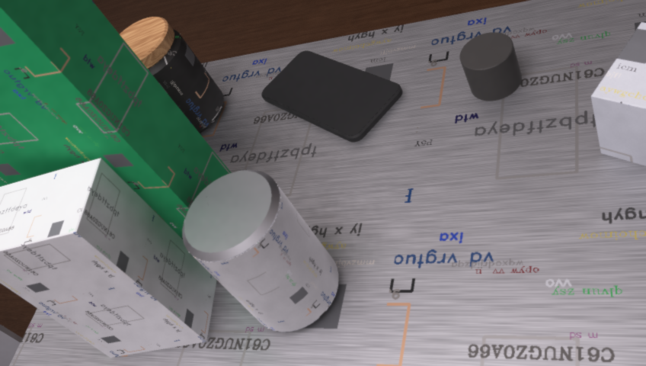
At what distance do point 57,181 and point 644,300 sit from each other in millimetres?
388

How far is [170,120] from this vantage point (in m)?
0.481

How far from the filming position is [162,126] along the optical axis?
1.555 feet

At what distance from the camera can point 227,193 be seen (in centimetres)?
46.4

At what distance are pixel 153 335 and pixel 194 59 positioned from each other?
28.1 cm

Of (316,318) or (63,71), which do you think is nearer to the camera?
(63,71)

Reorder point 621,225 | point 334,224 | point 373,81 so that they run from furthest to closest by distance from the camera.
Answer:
point 373,81
point 334,224
point 621,225

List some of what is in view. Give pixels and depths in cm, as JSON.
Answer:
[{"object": "box", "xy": [102, 261], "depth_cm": 45.1}, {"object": "cylinder", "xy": [490, 66], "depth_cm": 54.0}, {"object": "can", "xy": [261, 250], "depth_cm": 43.7}, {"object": "phone", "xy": [332, 94], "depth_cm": 64.5}]

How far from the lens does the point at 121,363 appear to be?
559mm

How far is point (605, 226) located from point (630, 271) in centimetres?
3.8

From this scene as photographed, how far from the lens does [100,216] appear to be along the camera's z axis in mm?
450

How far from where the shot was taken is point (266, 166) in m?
0.634

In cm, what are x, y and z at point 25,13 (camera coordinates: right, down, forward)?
(-16.5, -9.4, 37.8)

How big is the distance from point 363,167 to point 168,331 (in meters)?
0.208

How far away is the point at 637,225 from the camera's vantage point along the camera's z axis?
0.449 m

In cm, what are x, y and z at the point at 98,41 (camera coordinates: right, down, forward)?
(-14.0, -8.8, 42.5)

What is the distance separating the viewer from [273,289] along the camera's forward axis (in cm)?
46.3

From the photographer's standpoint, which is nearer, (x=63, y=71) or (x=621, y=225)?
(x=63, y=71)
